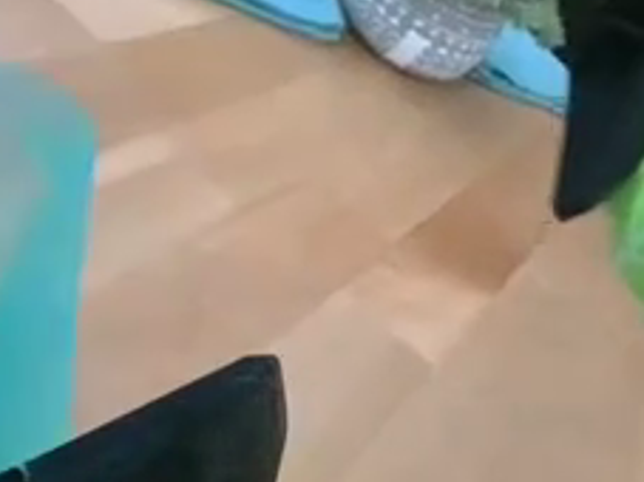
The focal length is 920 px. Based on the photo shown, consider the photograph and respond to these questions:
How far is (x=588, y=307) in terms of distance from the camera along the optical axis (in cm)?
44.7

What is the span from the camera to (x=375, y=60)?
0.522m

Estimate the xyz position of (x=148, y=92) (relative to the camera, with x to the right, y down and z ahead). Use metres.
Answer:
(-0.067, -0.060, 0.395)

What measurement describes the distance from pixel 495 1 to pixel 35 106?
280mm

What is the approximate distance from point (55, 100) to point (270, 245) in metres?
0.125

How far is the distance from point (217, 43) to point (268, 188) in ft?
0.317

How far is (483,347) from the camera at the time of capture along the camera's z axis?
38.1cm

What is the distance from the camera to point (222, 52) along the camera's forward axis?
1.462ft

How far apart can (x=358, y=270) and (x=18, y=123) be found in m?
0.159

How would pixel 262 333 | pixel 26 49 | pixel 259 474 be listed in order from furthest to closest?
pixel 26 49 → pixel 262 333 → pixel 259 474

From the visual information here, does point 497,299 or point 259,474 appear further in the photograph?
point 497,299

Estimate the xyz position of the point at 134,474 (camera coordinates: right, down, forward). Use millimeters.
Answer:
(-14, 19, 78)

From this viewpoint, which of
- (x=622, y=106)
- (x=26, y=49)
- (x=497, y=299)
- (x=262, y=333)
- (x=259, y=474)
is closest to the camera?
(x=259, y=474)

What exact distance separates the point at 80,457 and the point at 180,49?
0.365 meters

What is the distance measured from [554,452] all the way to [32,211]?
211 mm

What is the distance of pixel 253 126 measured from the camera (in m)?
0.417

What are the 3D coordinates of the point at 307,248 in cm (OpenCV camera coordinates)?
(-0.4, 0.3, 37.3)

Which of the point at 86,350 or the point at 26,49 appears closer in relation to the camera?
the point at 86,350

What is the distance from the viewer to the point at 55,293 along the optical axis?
221mm

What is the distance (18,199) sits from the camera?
0.888 feet

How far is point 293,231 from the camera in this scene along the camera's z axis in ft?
1.236

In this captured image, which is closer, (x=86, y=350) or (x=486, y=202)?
(x=86, y=350)

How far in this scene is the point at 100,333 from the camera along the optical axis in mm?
294
